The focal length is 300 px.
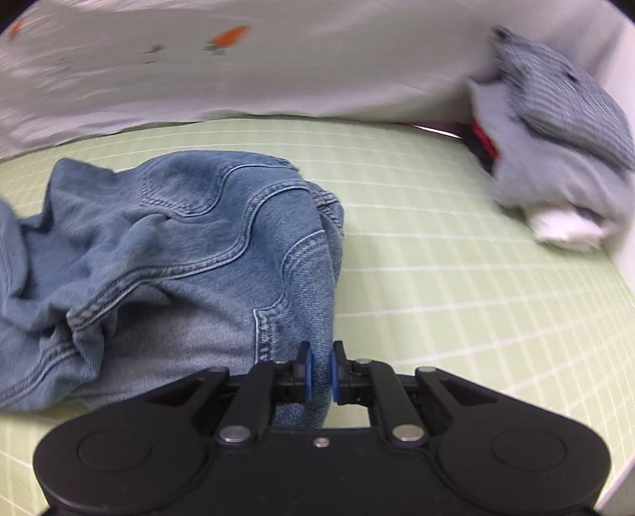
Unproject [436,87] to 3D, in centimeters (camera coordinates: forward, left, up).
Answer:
(40.6, -19.3, 32.0)

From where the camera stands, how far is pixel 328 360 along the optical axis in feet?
0.41

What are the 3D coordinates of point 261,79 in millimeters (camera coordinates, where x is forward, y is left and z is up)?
(387, 98, 307)

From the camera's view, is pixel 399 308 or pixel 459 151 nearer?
pixel 399 308

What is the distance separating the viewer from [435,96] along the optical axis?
42.1 cm

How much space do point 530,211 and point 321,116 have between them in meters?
0.37

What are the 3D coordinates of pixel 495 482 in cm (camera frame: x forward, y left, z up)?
(3.6, -3.1, -3.7)

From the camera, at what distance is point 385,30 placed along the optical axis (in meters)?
0.32

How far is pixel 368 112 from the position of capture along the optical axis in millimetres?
451

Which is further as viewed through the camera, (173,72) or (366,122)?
(366,122)

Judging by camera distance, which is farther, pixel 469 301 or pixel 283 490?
pixel 469 301

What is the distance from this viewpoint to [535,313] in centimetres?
26.9

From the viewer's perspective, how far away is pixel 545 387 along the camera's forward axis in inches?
8.38

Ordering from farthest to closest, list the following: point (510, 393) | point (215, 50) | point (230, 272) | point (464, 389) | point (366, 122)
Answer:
point (366, 122) → point (215, 50) → point (510, 393) → point (230, 272) → point (464, 389)

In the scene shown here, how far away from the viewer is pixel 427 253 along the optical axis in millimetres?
295

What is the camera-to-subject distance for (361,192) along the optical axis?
0.34 metres

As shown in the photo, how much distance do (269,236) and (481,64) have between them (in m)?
0.49

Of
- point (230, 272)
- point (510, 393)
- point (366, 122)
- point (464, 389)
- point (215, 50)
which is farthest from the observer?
point (366, 122)

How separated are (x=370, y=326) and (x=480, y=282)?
0.466 feet

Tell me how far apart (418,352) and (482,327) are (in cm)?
7.8

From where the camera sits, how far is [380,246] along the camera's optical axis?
0.29 metres

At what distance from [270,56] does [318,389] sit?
1.475 ft

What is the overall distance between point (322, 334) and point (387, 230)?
203 mm
